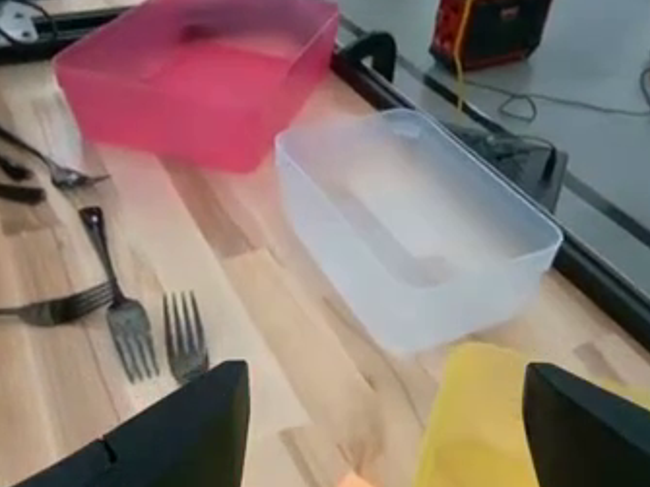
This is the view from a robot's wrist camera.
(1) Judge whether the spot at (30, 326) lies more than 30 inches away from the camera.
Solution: No
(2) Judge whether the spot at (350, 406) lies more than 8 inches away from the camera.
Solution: Yes
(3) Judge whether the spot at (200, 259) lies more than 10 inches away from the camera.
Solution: Yes
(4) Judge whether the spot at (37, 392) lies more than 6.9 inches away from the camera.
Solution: Yes
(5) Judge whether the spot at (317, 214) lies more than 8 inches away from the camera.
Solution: Yes
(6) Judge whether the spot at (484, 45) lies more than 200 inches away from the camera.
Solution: No
